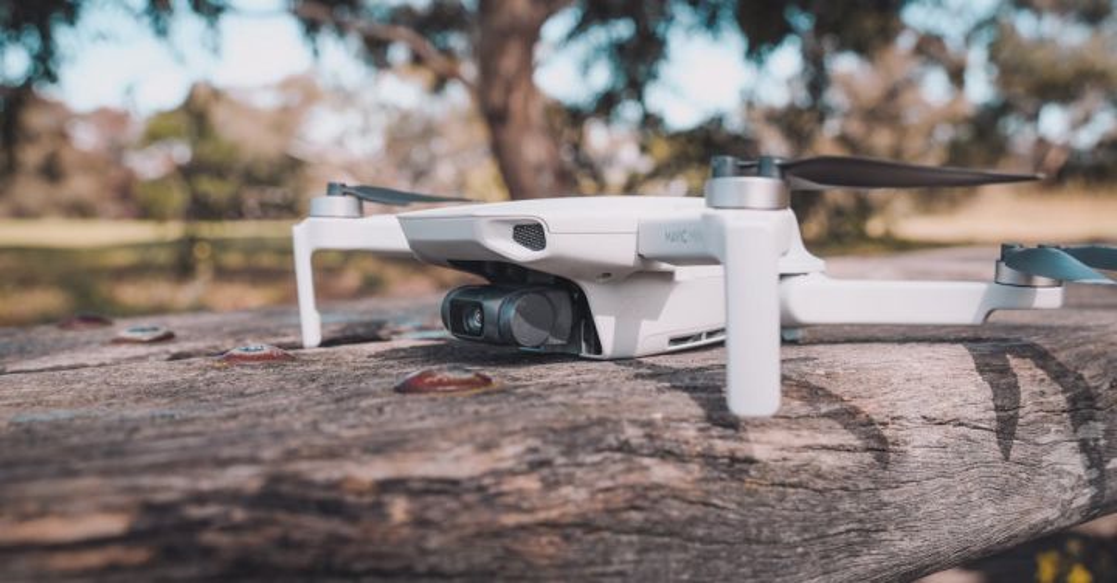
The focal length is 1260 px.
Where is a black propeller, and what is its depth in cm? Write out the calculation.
Location: (861, 172)
Opposite edges: (715, 166), (1038, 179)
Size in the image = sqrt((1038 - 715)^2 + (179 - 166)^2) = 323 px
Real size: about 7.3 cm
Distance from the camera = focal length * real size / size in the image = 1260 * 7.3 / 323 = 28.5 cm
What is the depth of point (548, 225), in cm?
31.0
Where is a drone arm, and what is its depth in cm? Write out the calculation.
Location: (905, 301)
Opposite edges: (784, 301), (1060, 301)
Size in the image = 1060 - 784 = 276 px
Real size: about 6.9 cm
Distance from the camera = focal length * real size / size in the image = 1260 * 6.9 / 276 = 31.5 cm
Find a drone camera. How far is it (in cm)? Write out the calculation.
Location: (511, 315)
Opposite edges: (442, 310), (573, 318)
Size in the image = sqrt((573 - 442)^2 + (318 - 310)^2) = 131 px
Real size: about 3.4 cm
Distance from the camera = focal length * real size / size in the image = 1260 * 3.4 / 131 = 32.7 cm
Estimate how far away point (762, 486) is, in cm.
29.1
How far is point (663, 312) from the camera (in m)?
0.344
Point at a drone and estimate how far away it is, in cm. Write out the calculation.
Location: (678, 267)
Opposite edges: (300, 261), (1113, 267)
Size in the image = sqrt((1113 - 300)^2 + (267 - 261)^2) = 813 px
Real size: about 20.5 cm
Distance from the camera = focal length * real size / size in the image = 1260 * 20.5 / 813 = 31.8 cm
